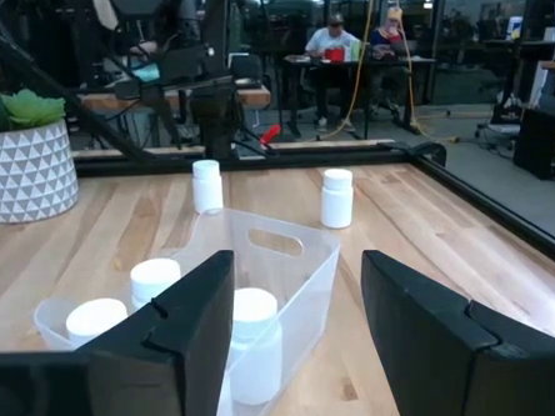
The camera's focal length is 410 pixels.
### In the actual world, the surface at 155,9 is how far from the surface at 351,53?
Around 3.52 meters

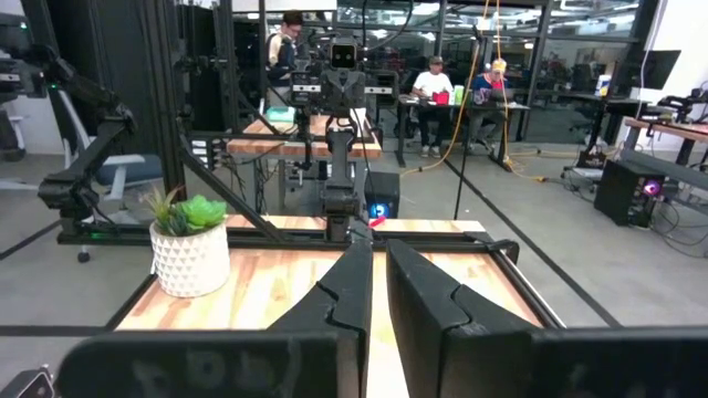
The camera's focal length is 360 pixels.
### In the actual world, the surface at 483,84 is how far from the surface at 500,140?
Around 0.75 meters

